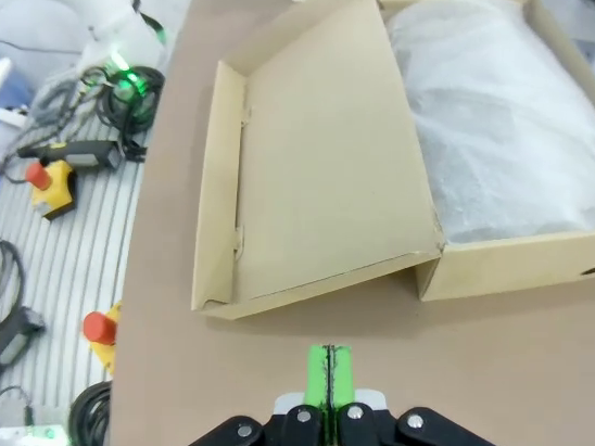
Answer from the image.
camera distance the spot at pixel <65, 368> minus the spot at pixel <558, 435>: 23 centimetres.
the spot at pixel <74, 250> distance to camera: 55 centimetres.
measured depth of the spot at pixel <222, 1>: 62 centimetres.
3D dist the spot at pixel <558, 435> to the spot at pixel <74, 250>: 66 centimetres.
